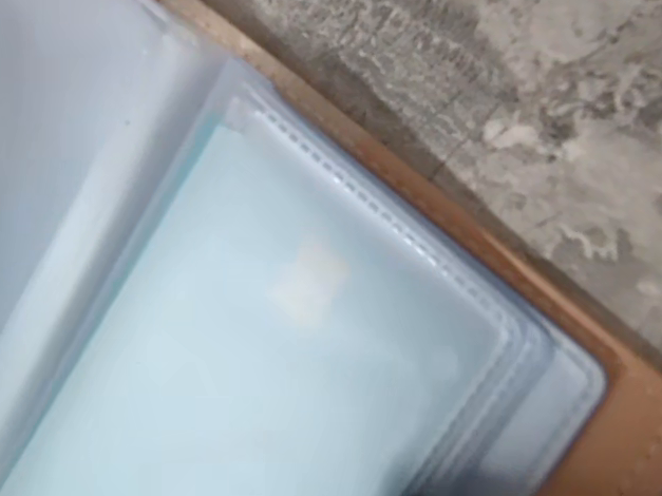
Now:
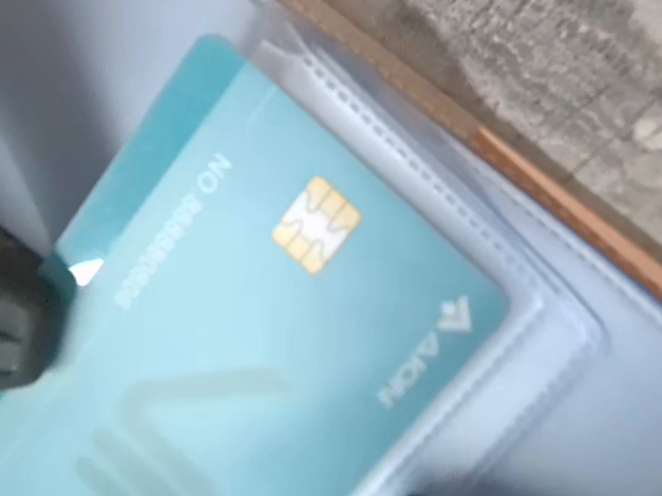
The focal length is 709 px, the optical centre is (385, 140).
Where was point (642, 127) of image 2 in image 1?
[490, 128]
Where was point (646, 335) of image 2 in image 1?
[498, 318]
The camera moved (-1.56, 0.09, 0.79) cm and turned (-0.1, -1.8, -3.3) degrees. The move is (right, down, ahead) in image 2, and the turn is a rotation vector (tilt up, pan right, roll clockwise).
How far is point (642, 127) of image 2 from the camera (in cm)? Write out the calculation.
Same point in image 1: (490, 128)
Lens distortion: small
Without the rotation = (490, 128) rotated by (0.1, 1.8, 3.3) degrees = (513, 133)
Disparity in x = 513 - 642 = -129 px
Pixels from centre = 513 - 385 = 128 px
Depth = (focal length * move right - pixels from centre * move ahead) / disparity = (709 * (-1.56) - 128 * 0.79) / (-129) = (-1106.04 - 101.12) / (-129) = -1207.16 / (-129) = 9.4 cm
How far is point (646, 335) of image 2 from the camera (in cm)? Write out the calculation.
Same point in image 1: (498, 318)
Lens distortion: small, but non-square pixels can throw off triangulation
Depth by eye ≈ 8.9 cm
